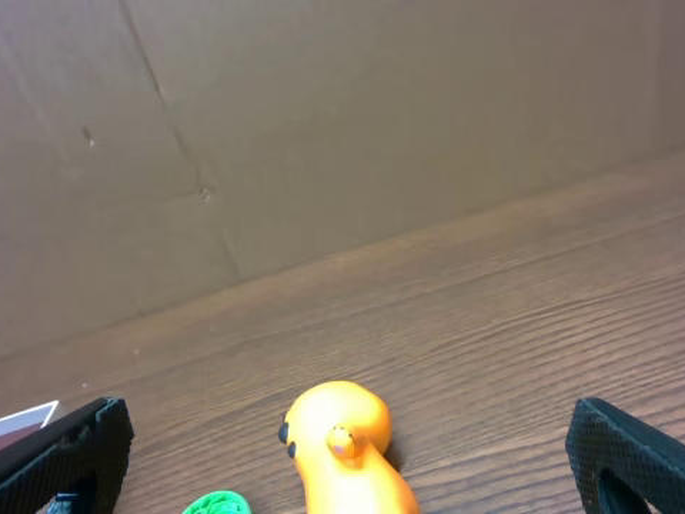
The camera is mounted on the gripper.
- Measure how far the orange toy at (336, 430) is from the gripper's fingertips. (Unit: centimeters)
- 16.2 cm.
